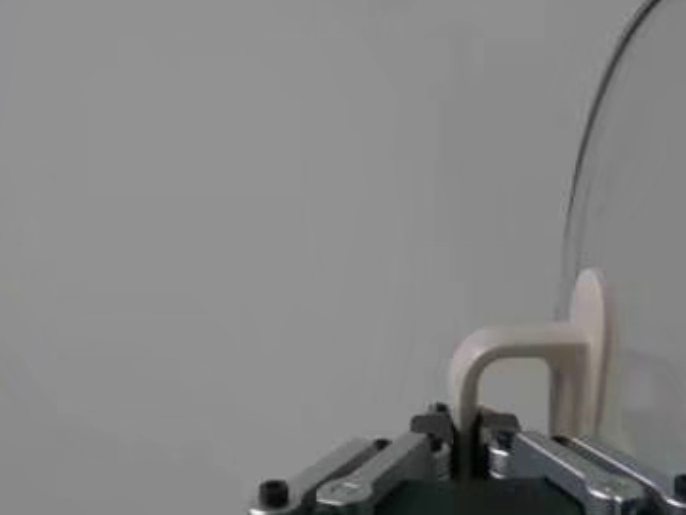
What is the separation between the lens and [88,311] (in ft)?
2.32

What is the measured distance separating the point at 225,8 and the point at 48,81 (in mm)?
210

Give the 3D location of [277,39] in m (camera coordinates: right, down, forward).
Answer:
(-0.058, -0.202, 0.598)

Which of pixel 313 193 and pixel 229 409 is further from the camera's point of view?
pixel 229 409

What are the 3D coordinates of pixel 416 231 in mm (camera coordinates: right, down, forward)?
(70, -24, 580)

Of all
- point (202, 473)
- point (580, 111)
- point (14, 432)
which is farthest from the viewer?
point (14, 432)

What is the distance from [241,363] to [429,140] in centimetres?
29.7

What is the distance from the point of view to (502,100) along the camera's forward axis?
53.7cm

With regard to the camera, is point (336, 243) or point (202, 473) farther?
point (202, 473)

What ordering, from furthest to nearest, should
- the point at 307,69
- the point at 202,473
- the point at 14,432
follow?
1. the point at 14,432
2. the point at 202,473
3. the point at 307,69

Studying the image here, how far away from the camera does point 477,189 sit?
0.56 m

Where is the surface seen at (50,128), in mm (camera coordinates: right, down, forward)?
(-297, -132, 693)

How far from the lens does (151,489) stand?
716mm

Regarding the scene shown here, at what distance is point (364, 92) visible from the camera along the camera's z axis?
1.893 ft

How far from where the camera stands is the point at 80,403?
730mm

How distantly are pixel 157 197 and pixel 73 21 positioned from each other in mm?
189

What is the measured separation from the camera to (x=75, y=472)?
0.75 meters

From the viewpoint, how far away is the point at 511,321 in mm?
564

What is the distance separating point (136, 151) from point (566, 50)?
428 millimetres

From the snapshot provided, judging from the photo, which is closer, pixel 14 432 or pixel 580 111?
pixel 580 111

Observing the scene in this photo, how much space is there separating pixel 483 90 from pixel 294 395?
0.35 metres

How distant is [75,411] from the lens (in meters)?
0.73

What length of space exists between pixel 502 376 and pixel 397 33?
0.33 meters
